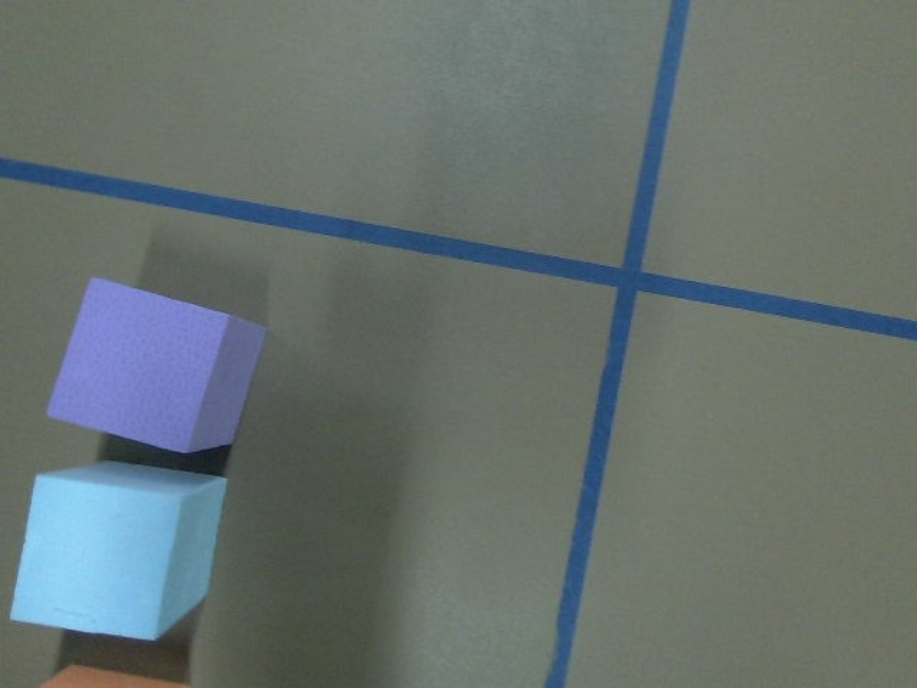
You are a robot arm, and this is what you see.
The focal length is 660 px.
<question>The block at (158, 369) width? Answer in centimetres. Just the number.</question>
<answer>7.9</answer>
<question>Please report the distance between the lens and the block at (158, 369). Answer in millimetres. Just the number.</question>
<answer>276</answer>
